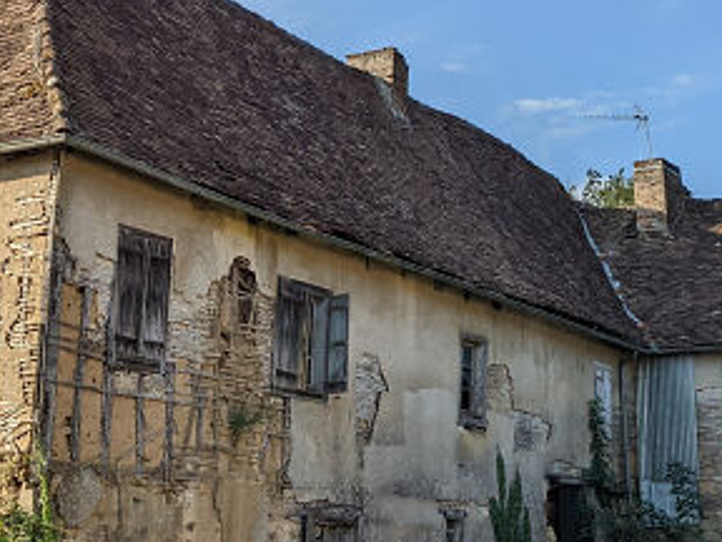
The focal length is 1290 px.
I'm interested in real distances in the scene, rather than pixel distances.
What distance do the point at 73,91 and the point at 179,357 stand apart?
9.17 ft

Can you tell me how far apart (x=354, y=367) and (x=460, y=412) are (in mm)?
2459

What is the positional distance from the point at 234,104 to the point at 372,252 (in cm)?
259

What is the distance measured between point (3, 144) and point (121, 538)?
379 cm

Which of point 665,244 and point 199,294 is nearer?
point 199,294

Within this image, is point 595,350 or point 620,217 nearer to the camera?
point 595,350

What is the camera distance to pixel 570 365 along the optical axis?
20.1m

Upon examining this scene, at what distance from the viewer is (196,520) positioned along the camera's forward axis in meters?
12.9

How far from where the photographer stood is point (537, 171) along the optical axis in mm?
25335

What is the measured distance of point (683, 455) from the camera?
69.7ft

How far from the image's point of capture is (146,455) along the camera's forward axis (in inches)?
492

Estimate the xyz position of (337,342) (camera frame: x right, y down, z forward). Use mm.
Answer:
(-270, 827, 14937)

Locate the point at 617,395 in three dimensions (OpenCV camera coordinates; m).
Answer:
(4.32, 2.09, 21.55)

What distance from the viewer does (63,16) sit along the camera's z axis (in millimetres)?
14190

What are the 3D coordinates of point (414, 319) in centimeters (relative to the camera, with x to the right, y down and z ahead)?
(69, 62, 1640)

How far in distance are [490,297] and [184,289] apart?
567 cm

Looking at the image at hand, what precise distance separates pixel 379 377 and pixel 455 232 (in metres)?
3.70

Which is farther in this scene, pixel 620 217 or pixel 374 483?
pixel 620 217

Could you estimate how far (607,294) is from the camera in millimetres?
22879

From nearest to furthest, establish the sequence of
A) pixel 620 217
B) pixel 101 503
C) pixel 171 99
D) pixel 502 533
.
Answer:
pixel 101 503
pixel 171 99
pixel 502 533
pixel 620 217

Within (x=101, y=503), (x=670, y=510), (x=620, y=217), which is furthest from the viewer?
(x=620, y=217)

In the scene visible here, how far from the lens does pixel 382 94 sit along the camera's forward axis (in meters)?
20.8

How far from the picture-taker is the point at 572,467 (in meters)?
19.7
